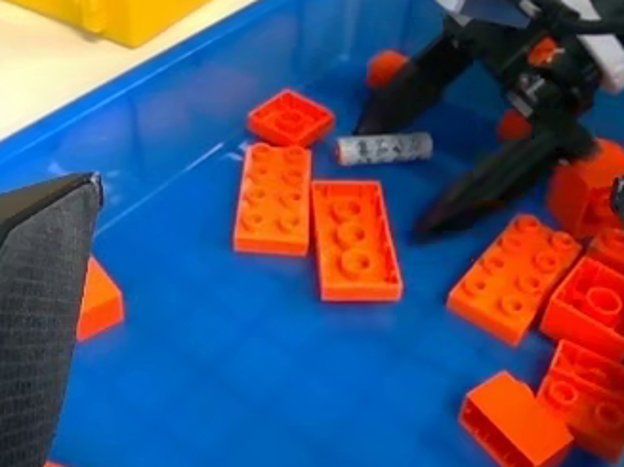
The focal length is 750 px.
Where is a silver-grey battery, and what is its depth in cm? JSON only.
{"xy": [401, 147], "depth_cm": 35.8}
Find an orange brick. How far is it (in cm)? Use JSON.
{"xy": [500, 296], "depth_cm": 28.7}
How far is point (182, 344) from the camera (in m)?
0.270
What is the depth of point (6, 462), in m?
0.070
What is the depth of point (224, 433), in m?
0.244
